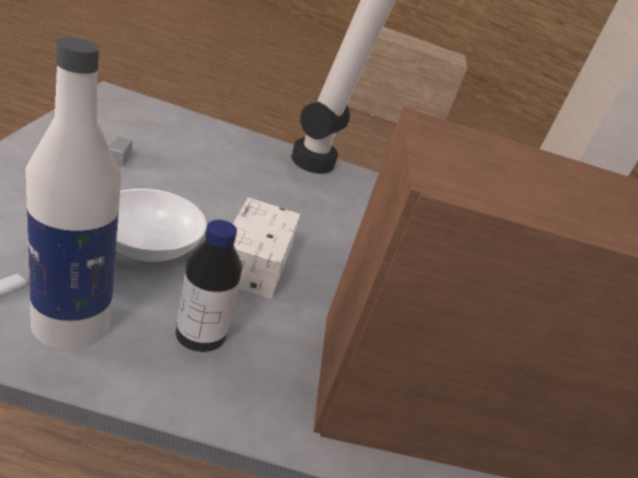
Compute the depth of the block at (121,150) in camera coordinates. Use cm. 88.6 centimeters
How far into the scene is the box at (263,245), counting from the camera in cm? 72.1 centimeters
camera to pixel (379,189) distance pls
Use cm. 58.1 centimeters
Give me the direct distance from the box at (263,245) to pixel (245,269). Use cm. 3.8 centimeters
